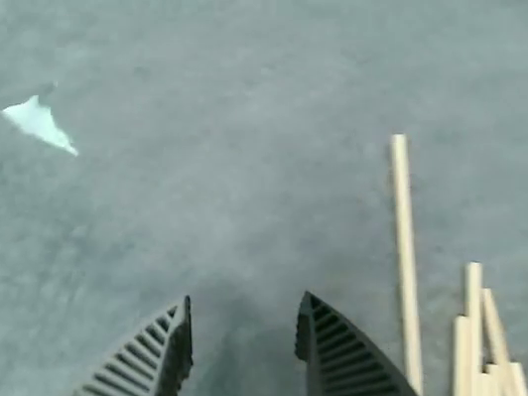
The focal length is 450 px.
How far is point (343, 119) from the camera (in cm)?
22.2
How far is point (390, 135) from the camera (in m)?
0.224
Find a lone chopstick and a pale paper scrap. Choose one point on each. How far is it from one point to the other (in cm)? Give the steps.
Lone chopstick: pixel (406, 248), depth ≈ 20.4 cm
Pale paper scrap: pixel (39, 125), depth ≈ 19.0 cm
Gap across the image ≈ 16.9 cm
Depth gap = 20.4 - 19.0 = 1.4 cm
Distance = √(gap across the image² + depth gap²) = √(16.9² + 1.4²) = 17.0 cm
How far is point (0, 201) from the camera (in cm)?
17.8
